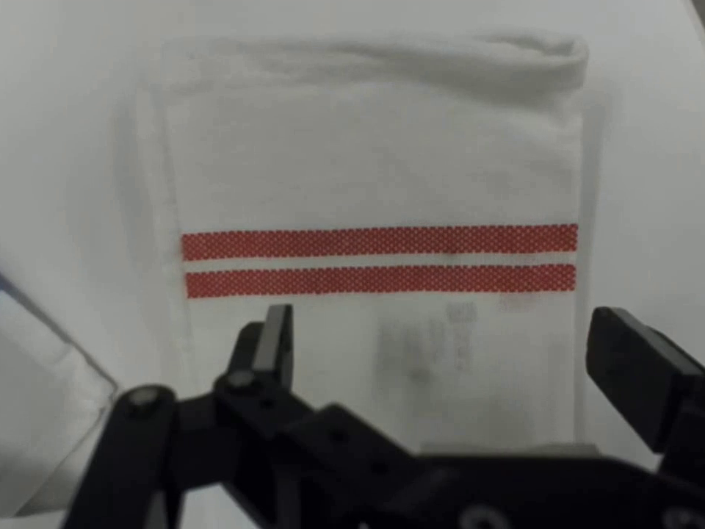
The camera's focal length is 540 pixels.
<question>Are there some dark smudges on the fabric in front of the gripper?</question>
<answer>Yes, there are.</answer>
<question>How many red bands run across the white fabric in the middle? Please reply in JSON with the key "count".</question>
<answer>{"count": 2}</answer>
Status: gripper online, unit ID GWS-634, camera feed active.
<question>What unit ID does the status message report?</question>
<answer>GWS-634</answer>
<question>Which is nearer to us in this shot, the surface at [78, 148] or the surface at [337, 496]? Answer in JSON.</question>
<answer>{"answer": "surface at [337, 496]"}</answer>
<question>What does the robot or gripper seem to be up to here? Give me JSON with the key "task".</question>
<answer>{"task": "handling or folding a white cloth"}</answer>
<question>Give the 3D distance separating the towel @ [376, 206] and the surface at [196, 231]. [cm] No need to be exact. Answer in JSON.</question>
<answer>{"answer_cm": 7}</answer>
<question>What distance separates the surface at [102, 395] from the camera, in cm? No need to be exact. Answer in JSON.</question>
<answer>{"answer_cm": 23}</answer>
